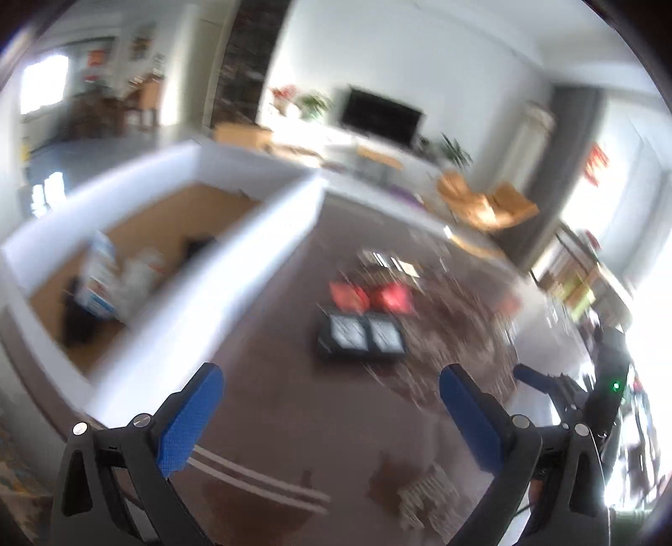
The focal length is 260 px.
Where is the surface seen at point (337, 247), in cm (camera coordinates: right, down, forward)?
(1.4, -7.6, 44.7)

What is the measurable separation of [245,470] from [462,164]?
124.31 inches

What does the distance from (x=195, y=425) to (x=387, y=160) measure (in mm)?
2721

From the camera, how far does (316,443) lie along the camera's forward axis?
20.8cm

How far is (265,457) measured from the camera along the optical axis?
18.8 cm

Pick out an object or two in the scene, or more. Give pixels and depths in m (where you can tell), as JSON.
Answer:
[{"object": "dark brown tabletop", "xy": [269, 420], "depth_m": 0.212}, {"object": "blue-and-white cream carton", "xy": [99, 273]}, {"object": "white glove", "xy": [139, 273]}, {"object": "white-walled box", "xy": [235, 235]}]

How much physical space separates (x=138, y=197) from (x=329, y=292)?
1.209 ft

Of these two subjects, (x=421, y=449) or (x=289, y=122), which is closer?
(x=421, y=449)

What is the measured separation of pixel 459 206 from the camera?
1789 mm

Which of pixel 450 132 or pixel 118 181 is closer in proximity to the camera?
pixel 118 181

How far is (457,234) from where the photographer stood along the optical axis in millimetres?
2079

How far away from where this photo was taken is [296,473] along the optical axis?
185mm

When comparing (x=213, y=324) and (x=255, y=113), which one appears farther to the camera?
(x=255, y=113)

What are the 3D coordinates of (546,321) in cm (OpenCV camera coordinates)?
(61.2, 8.5, 54.0)

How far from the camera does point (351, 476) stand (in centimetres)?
19.5

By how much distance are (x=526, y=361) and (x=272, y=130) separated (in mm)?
2989

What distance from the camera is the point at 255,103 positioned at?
2.335 m

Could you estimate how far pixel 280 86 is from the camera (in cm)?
224.1
